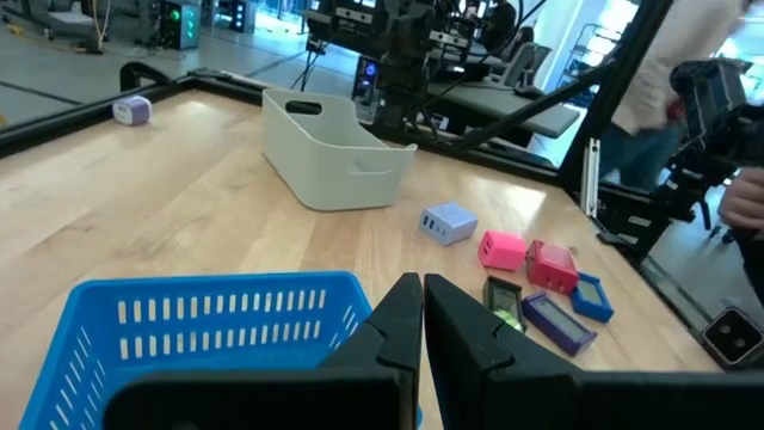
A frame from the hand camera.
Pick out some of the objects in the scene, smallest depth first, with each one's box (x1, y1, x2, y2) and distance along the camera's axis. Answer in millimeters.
1. blue plastic basket: [19, 272, 371, 430]; 209 mm
2. purple rectangular box: [522, 291, 597, 356]; 337 mm
3. beige plastic bin: [263, 90, 417, 210]; 405 mm
4. red box: [526, 240, 579, 295]; 411 mm
5. pink box: [479, 231, 526, 271]; 418 mm
6. light purple box: [419, 202, 478, 246]; 436 mm
7. white purple block: [112, 96, 152, 125]; 491 mm
8. black computer tower: [160, 0, 201, 50]; 3785 mm

